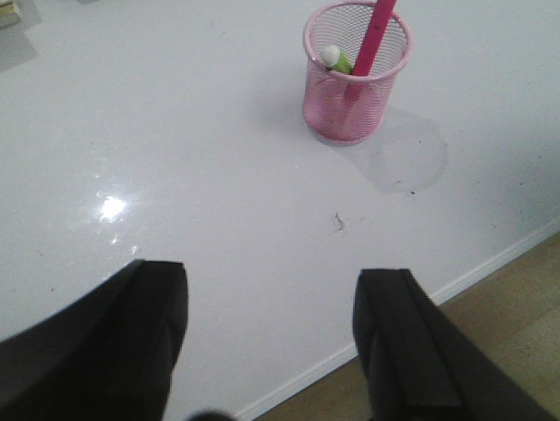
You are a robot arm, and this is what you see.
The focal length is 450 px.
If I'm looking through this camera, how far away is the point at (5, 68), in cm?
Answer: 48.3 cm
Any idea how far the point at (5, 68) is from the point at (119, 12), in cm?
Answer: 13.8 cm
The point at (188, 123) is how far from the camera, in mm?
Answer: 447 mm
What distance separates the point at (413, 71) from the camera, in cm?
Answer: 46.4 cm
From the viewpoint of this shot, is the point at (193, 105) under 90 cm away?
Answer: yes
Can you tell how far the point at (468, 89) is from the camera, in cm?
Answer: 45.3 cm
